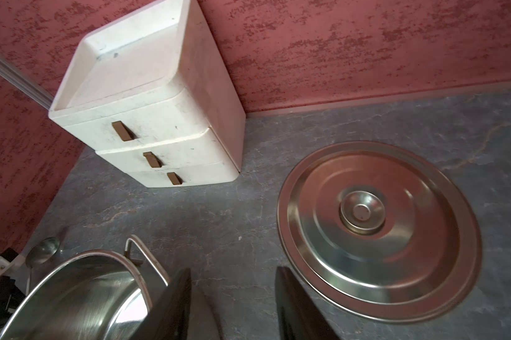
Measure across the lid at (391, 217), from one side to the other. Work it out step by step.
True size ≈ 25.3 cm
Edges: (324, 296), (435, 167)
Size in the image = sqrt((435 - 324)^2 + (296 - 167)^2) = 170 px
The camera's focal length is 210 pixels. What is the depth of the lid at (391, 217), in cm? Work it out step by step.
Distance = focal length * true size / size in the image = 210 * 25.3 / 170 = 31.3 cm
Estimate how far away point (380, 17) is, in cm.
33.4
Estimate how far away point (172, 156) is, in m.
0.395
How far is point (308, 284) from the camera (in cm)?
31.4
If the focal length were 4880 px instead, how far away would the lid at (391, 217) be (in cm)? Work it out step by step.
Distance = focal length * true size / size in the image = 4880 * 25.3 / 170 = 726.3 cm
